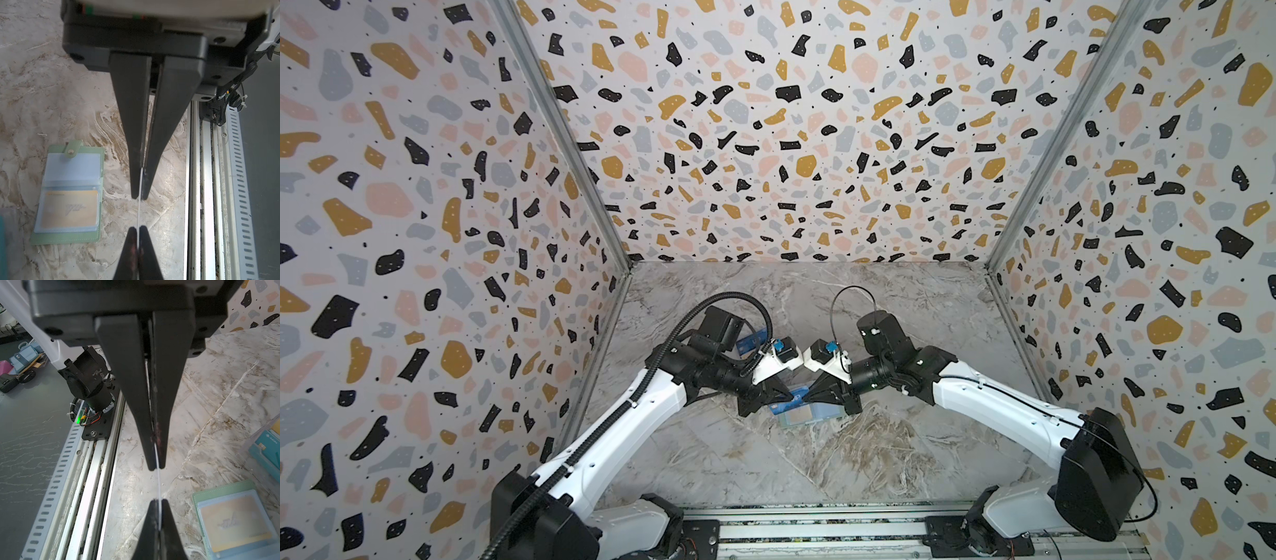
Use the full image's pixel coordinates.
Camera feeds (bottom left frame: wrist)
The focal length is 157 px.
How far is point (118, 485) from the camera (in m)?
0.31
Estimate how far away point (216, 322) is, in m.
0.09
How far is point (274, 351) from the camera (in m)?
0.43
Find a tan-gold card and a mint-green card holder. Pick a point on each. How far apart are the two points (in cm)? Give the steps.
Tan-gold card: pixel (235, 522), depth ≈ 23.3 cm
Mint-green card holder: pixel (199, 495), depth ≈ 26.6 cm
Difference across the image ≈ 5.1 cm
Depth difference = 26.6 - 23.3 = 3.3 cm
Total distance = √(difference across the image² + depth difference²) = √(5.1² + 3.3²) = 6.1 cm
